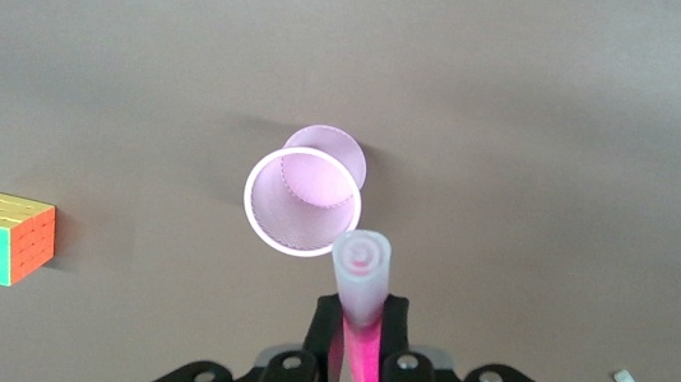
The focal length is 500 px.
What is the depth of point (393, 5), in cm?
43.0
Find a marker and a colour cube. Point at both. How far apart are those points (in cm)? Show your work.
Marker: at (361, 289), depth ≈ 14.3 cm
Colour cube: at (17, 238), depth ≈ 44.9 cm
Gap in the image plane ≈ 33.7 cm
Depth gap = 44.9 − 14.3 = 30.6 cm
Total distance = √(gap in the image plane² + depth gap²) = √(33.7² + 30.6²) = 45.5 cm
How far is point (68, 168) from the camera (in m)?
0.48
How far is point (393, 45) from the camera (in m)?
0.44
